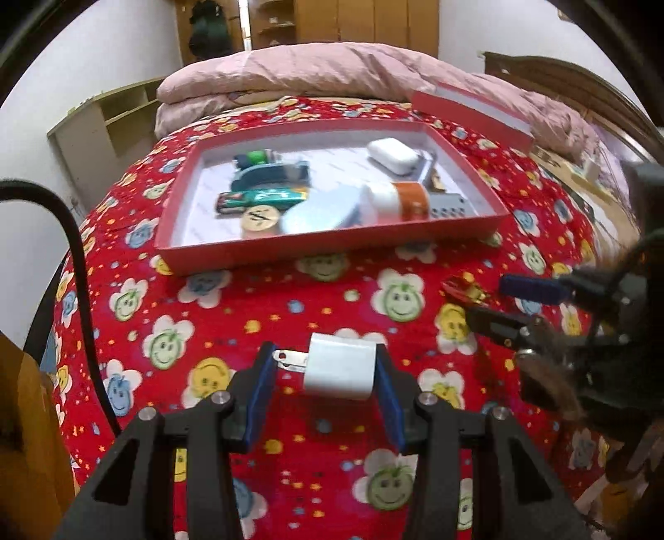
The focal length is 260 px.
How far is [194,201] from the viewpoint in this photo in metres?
0.217

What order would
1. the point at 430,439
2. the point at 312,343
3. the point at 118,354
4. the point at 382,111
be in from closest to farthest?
the point at 430,439
the point at 312,343
the point at 118,354
the point at 382,111

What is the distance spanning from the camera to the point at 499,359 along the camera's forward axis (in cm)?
13.7

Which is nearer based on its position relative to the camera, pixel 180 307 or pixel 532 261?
pixel 180 307

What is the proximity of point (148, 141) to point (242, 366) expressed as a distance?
2191 millimetres

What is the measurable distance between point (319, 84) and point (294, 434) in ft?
2.731

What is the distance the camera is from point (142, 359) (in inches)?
5.41

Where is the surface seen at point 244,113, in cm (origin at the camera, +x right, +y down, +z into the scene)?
(-17.4, -38.7, 46.6)

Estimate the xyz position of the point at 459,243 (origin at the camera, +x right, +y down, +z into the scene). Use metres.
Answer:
(0.117, -0.034, 0.191)

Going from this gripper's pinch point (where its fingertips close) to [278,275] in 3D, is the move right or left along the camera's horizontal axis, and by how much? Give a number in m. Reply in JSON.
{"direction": "left", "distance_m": 0.029}

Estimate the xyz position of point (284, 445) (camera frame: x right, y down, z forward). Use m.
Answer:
(-0.019, 0.087, 0.116)

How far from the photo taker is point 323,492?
3.95 inches

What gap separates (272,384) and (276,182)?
0.616 ft

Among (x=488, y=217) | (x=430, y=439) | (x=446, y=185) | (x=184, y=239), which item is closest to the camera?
(x=430, y=439)

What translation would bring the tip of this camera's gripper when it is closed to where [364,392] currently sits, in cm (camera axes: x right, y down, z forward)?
(1.8, 1.0, -3.4)

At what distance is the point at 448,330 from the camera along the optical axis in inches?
5.92

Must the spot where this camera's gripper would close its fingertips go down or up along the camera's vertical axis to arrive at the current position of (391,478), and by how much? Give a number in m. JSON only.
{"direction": "down", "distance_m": 0.070}

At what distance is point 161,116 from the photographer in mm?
601

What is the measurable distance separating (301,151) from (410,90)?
626 millimetres

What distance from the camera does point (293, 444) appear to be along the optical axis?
0.382 feet

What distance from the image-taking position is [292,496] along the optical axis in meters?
0.099

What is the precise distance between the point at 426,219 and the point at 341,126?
0.580 feet

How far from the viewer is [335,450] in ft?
0.374

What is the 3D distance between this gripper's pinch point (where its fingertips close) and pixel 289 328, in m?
0.031

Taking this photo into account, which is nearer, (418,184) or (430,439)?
(430,439)

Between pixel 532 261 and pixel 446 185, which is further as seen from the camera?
pixel 446 185

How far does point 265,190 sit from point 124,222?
165mm
